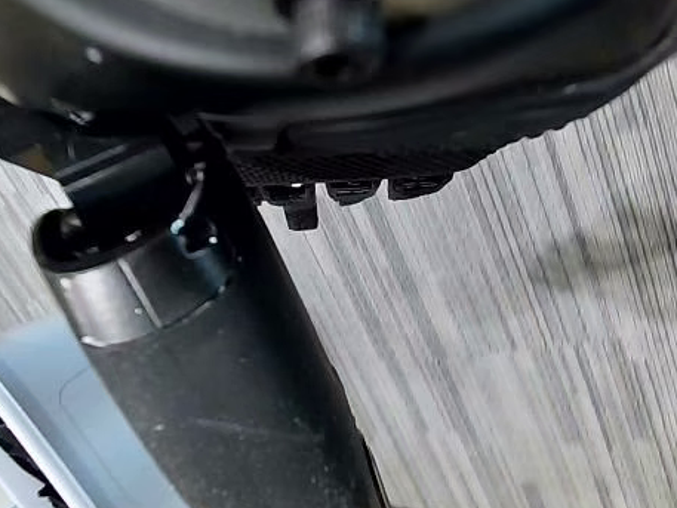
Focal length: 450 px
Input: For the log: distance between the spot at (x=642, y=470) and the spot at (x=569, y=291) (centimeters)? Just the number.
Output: 30.5
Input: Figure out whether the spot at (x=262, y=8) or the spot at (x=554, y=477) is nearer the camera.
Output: spot at (x=262, y=8)
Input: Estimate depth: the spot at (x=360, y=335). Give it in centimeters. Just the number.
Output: 78.1
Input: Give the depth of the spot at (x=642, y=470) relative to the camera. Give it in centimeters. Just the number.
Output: 65.2
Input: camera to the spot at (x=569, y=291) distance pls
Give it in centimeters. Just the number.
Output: 59.6
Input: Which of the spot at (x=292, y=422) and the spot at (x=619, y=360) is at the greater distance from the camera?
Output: spot at (x=619, y=360)
